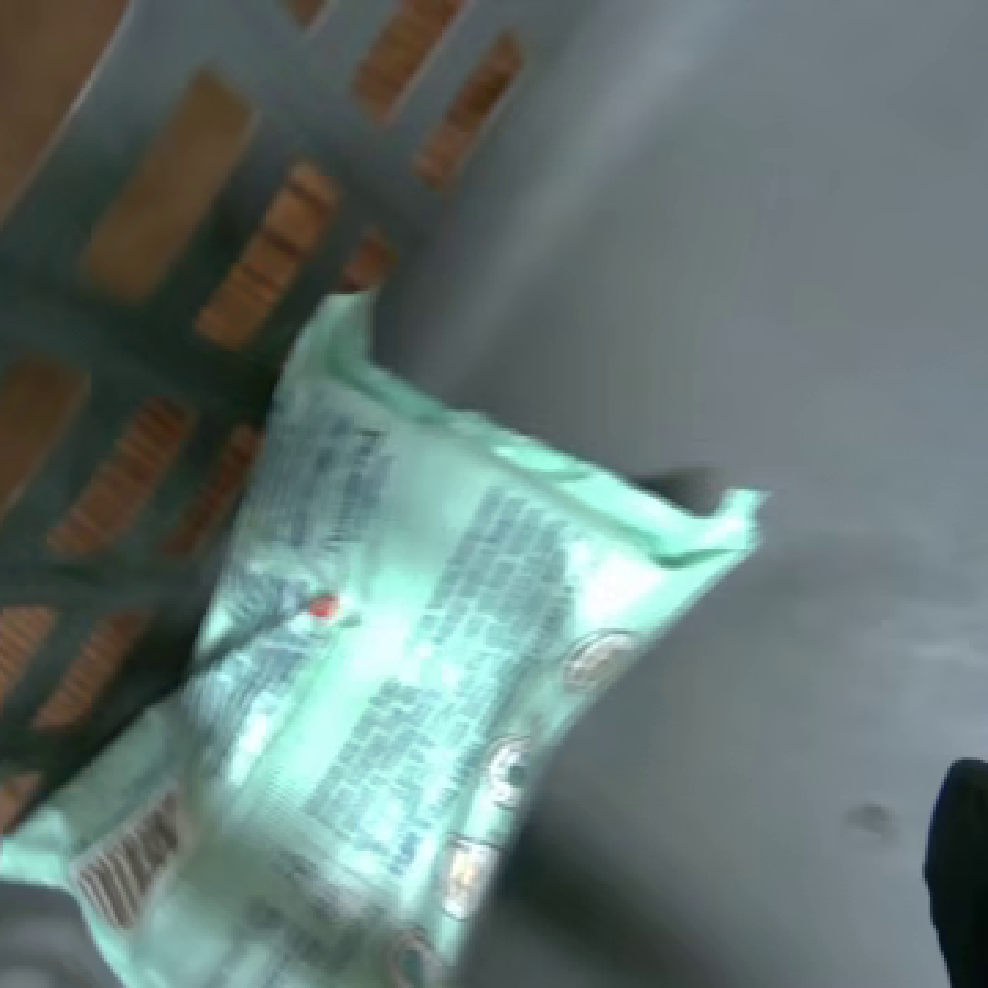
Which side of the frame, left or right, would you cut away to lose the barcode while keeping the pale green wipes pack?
left
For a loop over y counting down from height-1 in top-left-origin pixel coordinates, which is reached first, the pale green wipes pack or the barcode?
the barcode
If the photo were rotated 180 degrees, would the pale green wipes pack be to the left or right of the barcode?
left
